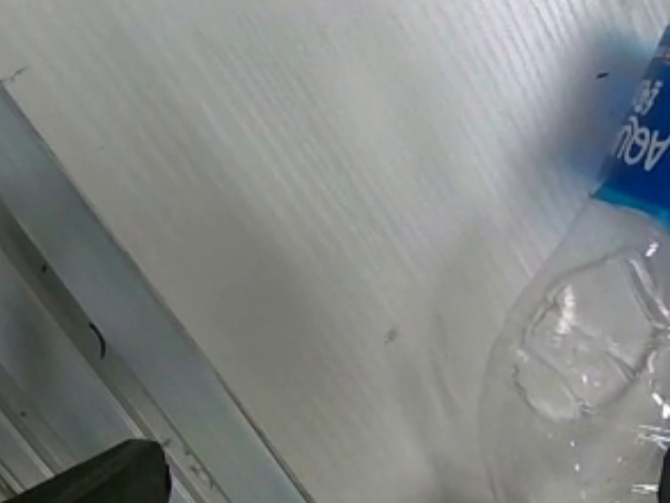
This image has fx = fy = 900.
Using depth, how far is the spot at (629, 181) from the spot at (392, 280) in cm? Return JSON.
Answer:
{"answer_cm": 7.2}
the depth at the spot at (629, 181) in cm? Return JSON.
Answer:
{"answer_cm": 19.7}
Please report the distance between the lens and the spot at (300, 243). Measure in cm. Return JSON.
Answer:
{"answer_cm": 24.1}
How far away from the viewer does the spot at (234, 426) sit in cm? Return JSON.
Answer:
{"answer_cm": 26.0}
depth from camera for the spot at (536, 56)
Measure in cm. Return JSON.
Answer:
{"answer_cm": 23.2}
